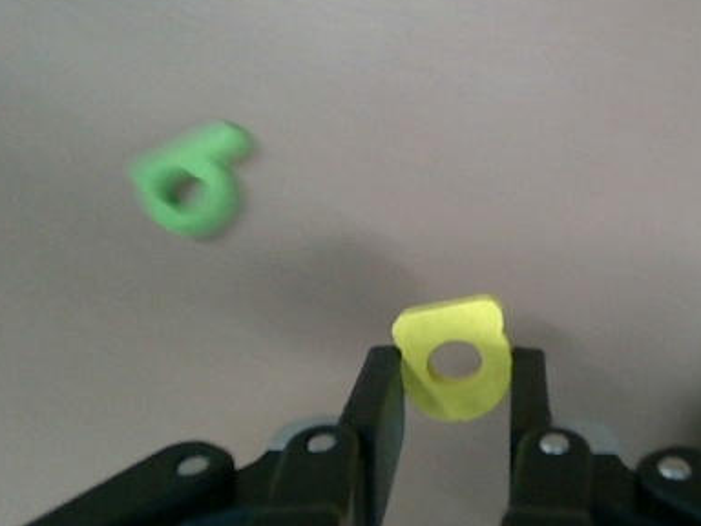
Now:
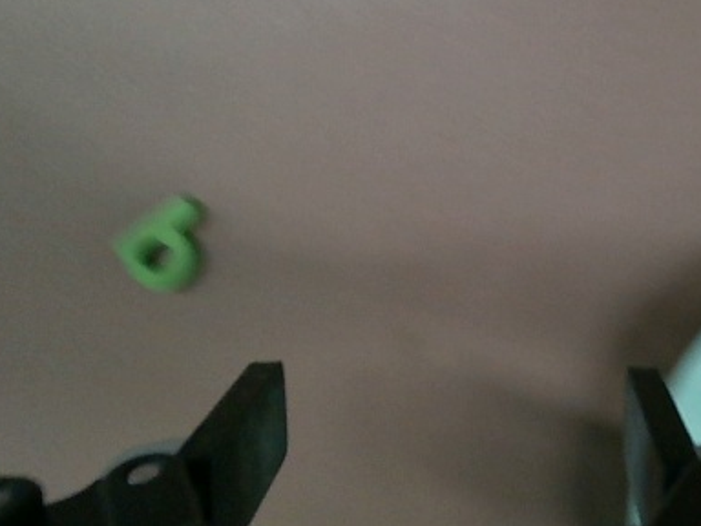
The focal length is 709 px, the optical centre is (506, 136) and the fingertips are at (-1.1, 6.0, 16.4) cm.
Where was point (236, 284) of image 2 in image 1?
[277, 241]
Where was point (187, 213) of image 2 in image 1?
[231, 144]
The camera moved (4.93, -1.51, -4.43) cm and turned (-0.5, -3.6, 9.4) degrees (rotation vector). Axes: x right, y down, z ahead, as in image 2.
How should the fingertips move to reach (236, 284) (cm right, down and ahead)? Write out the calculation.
Match in image 1: (277, 241)
Lens distortion: small
Corrected for the turn = (277, 241) rotated by (0.5, 3.6, -9.4) degrees = (345, 265)
Disparity in x = 345 - 236 = 109 px
Pixels from centre = 345 - 506 = -161 px
Depth = (focal length × move right - pixels from centre × move ahead) / disparity = (709 × 4.93 - (-161) × (-4.43)) / 109 = (3495.37 - 713.23) / 109 = 2782.14 / 109 = 25.5 cm
Right of the camera = (x - centre x) × depth / focal length = (236 - 506) × 25.5 / 709 = -9.7 cm
Down from the camera = (y - centre y) × depth / focal length = (284 - 136) × 25.5 / 709 = 5.3 cm
Offset = (right, down, depth) - fingertips = (-9.7, 5.3, 25.5) - (-1.1, 6.0, 16.4) = (-8.6, -0.7, 9.1) cm
Is that point where the fingertips would close? no
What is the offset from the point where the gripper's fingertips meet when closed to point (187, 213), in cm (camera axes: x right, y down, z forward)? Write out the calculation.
Match in image 1: (231, 144)
Lens distortion: small
Corrected for the turn = (231, 144) rotated by (0.5, 3.6, -9.4) degrees = (285, 178)
Disparity in x = 285 - 187 = 98 px
Pixels from centre = 285 - 506 = -221 px
Depth = (focal length × move right - pixels from centre × move ahead) / disparity = (709 × 4.93 - (-221) × (-4.43)) / 98 = (3495.37 - 979.03) / 98 = 2516.34 / 98 = 25.7 cm
Right of the camera = (x - centre x) × depth / focal length = (187 - 506) × 25.7 / 709 = -11.6 cm
Down from the camera = (y - centre y) × depth / focal length = (213 - 136) × 25.7 / 709 = 2.8 cm
Offset = (right, down, depth) - fingertips = (-11.6, 2.8, 25.7) - (-1.1, 6.0, 16.4) = (-10.5, -3.2, 9.3) cm
Is that point where the fingertips would close? no
